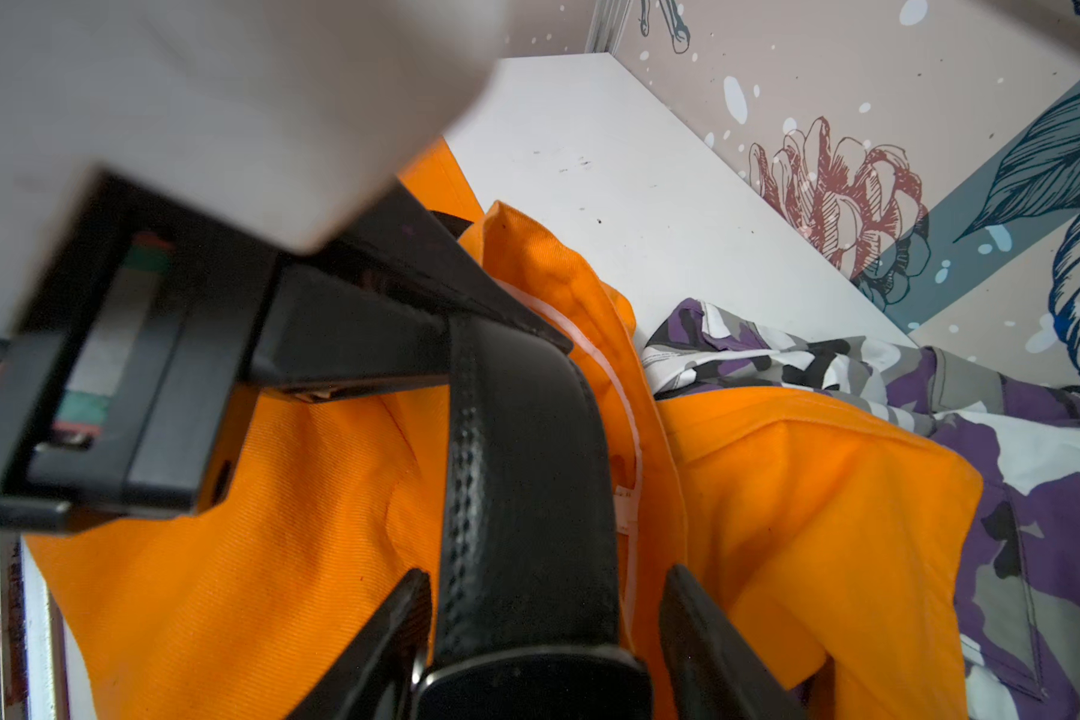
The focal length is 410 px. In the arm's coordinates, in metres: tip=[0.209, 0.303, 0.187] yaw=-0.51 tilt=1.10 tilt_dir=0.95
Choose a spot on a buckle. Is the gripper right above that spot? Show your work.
Buckle: at (530, 686)
Spot straight below the gripper: (550, 586)
Error right in the image ≈ -0.009 m
Error up in the image ≈ -0.017 m
Image right, in the arm's axes = (cos(yaw), sin(yaw)) = (cos(-0.51), sin(-0.51)) = (0.873, -0.488)
Image up, in the arm's axes = (-sin(yaw), cos(yaw)) = (0.488, 0.873)
Move = error right · image right + error up · image up = -0.009 · (0.873, -0.488) + (-0.017) · (0.488, 0.873) = (-0.016, -0.010) m
Target = tip + move = (0.209, 0.303) + (-0.016, -0.010) = (0.193, 0.293) m
Length of the move = √((-0.016)² + (-0.010)²) = 0.019 m
Lined up (within 0.02 m)? 0.019 < 0.02, so yes
